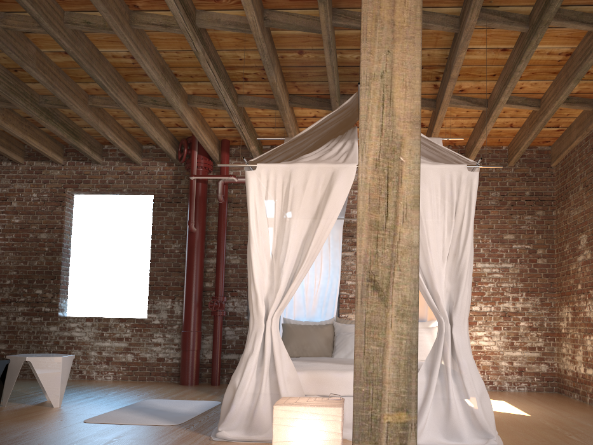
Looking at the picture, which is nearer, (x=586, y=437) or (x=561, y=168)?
(x=586, y=437)

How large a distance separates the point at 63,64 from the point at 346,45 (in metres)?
2.98

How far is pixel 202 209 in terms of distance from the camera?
7862mm

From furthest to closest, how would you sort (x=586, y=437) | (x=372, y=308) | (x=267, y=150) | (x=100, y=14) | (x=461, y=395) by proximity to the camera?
(x=267, y=150)
(x=100, y=14)
(x=586, y=437)
(x=461, y=395)
(x=372, y=308)

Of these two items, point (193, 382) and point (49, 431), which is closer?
point (49, 431)

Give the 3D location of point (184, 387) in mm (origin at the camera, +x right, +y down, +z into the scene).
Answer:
(-1439, 2132, 7191)

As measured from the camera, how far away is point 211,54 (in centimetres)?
555

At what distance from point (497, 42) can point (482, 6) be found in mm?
607

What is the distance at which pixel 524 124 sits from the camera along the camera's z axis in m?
6.99

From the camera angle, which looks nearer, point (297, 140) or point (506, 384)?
point (297, 140)

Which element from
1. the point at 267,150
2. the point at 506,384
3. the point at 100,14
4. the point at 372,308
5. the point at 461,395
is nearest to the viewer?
the point at 372,308

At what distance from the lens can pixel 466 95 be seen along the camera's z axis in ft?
20.8

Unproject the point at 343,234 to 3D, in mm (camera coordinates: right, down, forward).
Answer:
(658, 174, 7829)

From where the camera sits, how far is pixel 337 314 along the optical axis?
7.71 meters

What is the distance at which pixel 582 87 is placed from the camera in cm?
604

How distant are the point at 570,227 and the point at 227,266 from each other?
15.0 ft

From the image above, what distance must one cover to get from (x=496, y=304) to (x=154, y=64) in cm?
515

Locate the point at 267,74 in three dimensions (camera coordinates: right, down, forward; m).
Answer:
(-0.27, -1.41, 5.58)

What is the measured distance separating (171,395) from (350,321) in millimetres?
2233

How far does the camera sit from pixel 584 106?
625 cm

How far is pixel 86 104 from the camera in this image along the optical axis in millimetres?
6794

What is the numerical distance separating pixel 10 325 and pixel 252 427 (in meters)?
5.61

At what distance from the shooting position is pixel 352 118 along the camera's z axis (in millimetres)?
4955
